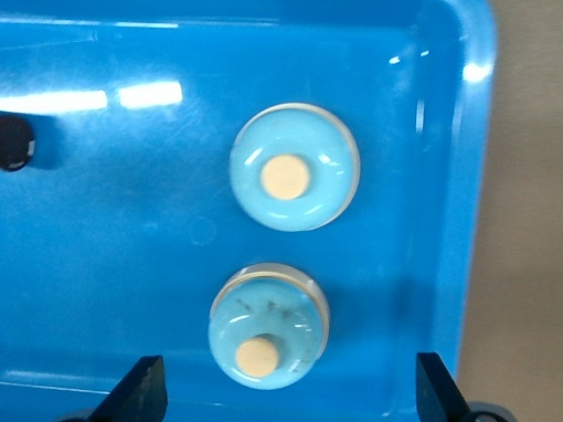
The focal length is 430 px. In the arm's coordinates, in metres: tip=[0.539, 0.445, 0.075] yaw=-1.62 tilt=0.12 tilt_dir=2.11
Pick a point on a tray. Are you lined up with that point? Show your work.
Tray: pixel (140, 55)
Going straight down, the gripper lands at: (305, 309)
Offset right in the picture ≈ -0.086 m
Offset up in the picture ≈ 0.126 m
Picture right, in the arm's axes = (cos(yaw), sin(yaw)) = (cos(-1.62), sin(-1.62)) = (-0.049, -0.999)
Picture up, in the arm's axes = (-sin(yaw), cos(yaw)) = (0.999, -0.049)
Move = offset right · picture right + offset up · picture up = -0.086 · (-0.049, -0.999) + 0.126 · (0.999, -0.049) = (0.130, 0.080) m
Target = tip + move = (0.539, 0.445) + (0.130, 0.080) = (0.669, 0.525) m
Length of the move = √(0.130² + 0.080²) = 0.153 m
Lined up (within 0.02 m)? 0.153 ≥ 0.02, so no
